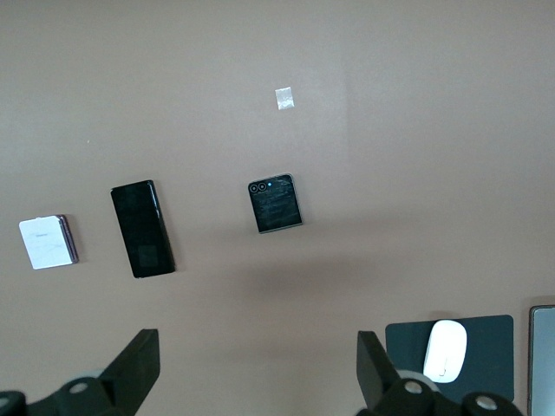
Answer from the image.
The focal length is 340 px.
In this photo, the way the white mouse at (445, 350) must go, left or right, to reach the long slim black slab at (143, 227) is left.
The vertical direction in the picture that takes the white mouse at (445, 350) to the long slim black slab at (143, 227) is up.
